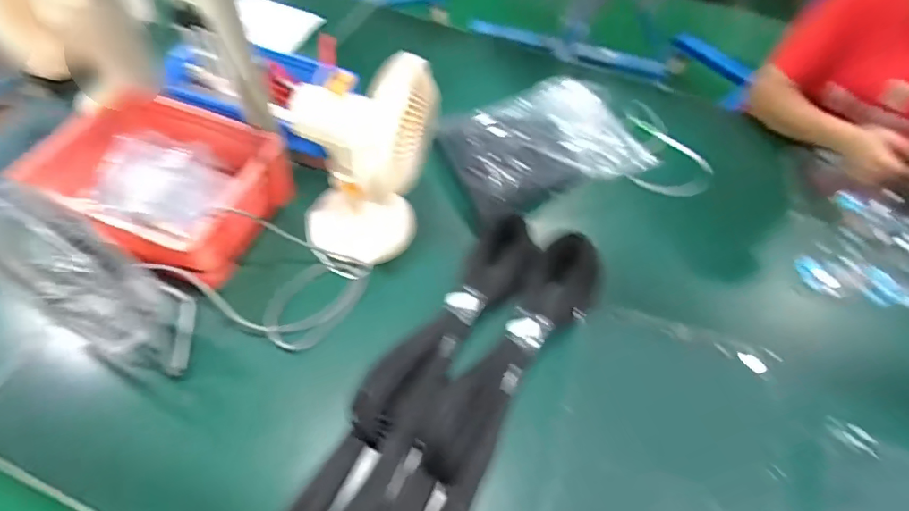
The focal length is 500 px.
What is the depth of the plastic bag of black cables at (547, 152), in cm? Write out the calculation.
Opposite edges: (470, 222), (657, 156)
Physical size: about 39.3 cm
Size in the image = sqrt((657 - 470)^2 + (222 - 156)^2) = 198 px
Depth = focal length * physical size / size in the image = 500 * 39.3 / 198 = 99.2 cm
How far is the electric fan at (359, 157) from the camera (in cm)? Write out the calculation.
Opposite edges: (392, 54), (391, 259)
Physical size: about 31.9 cm
Size in the image = sqrt((392 - 391)^2 + (259 - 54)^2) = 205 px
Depth = focal length * physical size / size in the image = 500 * 31.9 / 205 = 77.8 cm
